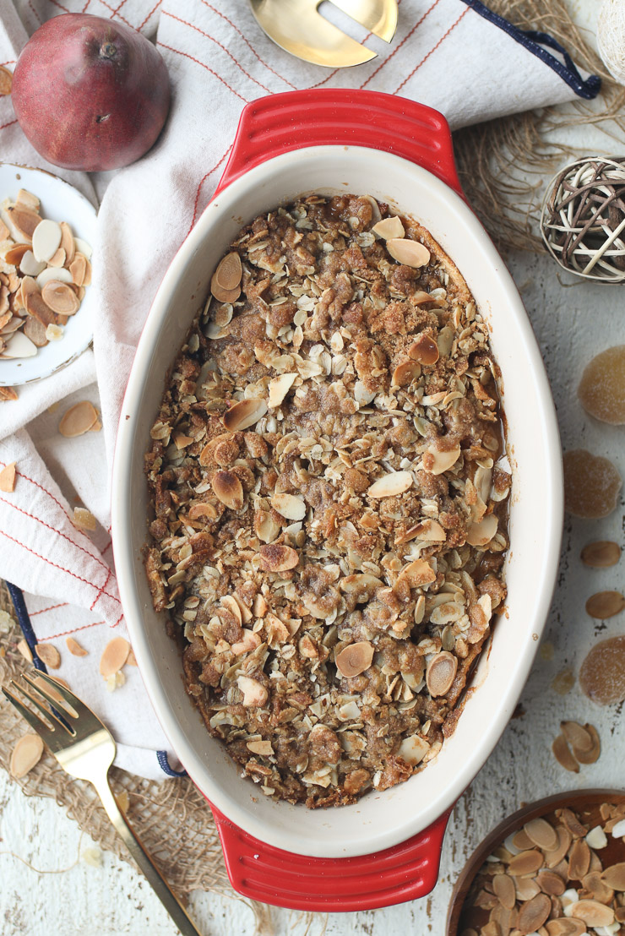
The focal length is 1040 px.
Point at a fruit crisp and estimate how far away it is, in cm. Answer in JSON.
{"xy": [332, 499], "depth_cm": 42.2}
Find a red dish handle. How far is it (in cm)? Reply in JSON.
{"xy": [340, 129], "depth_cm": 41.1}
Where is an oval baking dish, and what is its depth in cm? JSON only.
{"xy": [533, 449], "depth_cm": 41.3}
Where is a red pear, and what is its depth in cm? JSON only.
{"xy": [91, 92], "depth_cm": 42.7}
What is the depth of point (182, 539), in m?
0.423
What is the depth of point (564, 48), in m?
0.460
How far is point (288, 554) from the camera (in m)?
0.419
